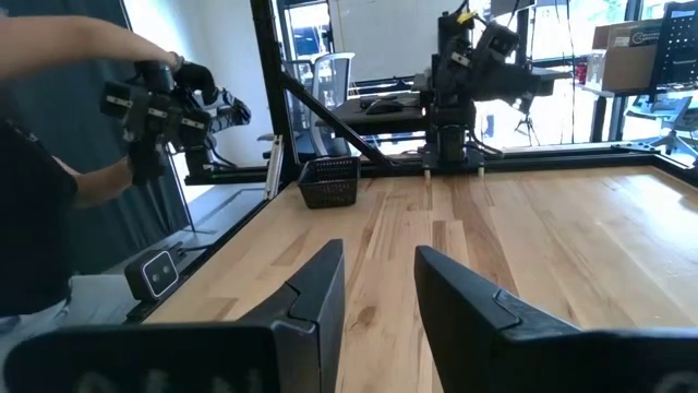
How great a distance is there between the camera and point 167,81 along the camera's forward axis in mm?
523

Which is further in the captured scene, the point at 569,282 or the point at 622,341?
the point at 569,282

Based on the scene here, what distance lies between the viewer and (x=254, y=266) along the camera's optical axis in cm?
47.4

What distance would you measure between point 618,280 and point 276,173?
0.598m

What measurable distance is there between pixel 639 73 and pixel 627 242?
2.166 metres

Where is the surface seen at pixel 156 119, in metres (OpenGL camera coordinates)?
(-0.285, 0.109, -0.503)

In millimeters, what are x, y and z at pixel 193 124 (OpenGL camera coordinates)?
(-245, 107, -534)

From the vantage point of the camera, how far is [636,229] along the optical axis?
45.7 centimetres

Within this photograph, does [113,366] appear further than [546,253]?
No

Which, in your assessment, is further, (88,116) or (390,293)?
(88,116)

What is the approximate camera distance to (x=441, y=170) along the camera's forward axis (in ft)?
2.417

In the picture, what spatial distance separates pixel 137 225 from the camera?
2305mm

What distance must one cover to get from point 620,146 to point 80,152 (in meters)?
2.430

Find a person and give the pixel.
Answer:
[38, 187]

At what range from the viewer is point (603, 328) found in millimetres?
311

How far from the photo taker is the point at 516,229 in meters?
0.495

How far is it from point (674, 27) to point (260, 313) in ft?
8.515

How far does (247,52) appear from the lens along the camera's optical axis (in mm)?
3115
